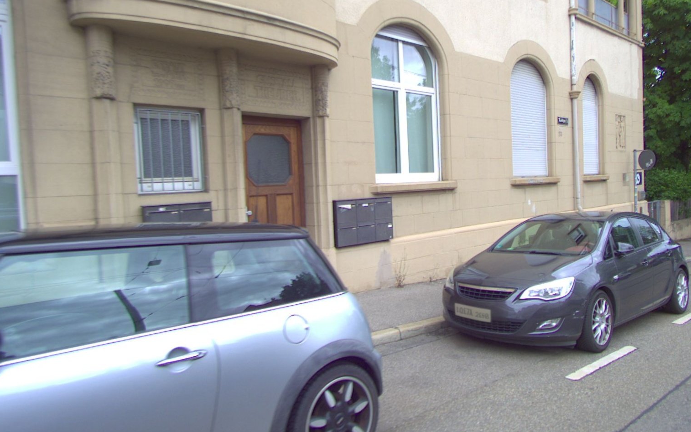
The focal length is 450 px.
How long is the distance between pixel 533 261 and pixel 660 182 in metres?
15.8

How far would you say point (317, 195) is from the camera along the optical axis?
660cm

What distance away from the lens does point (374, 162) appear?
25.8 ft

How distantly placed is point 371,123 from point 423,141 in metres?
1.34

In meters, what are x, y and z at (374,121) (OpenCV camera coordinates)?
(0.47, -1.48, 7.24)

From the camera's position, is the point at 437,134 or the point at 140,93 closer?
the point at 140,93

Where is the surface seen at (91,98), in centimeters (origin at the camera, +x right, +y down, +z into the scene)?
(-262, -118, 481)

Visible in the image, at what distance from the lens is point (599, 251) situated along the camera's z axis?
4.94 metres

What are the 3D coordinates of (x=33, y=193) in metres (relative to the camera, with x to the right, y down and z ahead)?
(-3.05, -0.22, 4.60)

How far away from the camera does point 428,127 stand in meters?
8.76

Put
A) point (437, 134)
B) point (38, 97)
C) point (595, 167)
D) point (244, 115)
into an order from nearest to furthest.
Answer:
point (38, 97) → point (244, 115) → point (437, 134) → point (595, 167)

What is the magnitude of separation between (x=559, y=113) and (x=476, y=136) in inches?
139

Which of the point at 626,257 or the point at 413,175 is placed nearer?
the point at 626,257

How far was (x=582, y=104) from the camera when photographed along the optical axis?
11605 millimetres

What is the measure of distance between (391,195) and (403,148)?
1.15m

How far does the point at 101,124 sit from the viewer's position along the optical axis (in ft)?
15.8

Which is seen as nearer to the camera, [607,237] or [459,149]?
[607,237]

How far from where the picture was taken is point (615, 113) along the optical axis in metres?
12.9

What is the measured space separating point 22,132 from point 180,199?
5.29 ft

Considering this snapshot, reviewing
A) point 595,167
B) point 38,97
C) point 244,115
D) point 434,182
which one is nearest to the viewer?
point 38,97

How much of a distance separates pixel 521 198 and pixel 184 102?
7.41 metres

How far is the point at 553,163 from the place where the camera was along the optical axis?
10.9 meters

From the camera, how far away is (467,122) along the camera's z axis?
28.5 ft
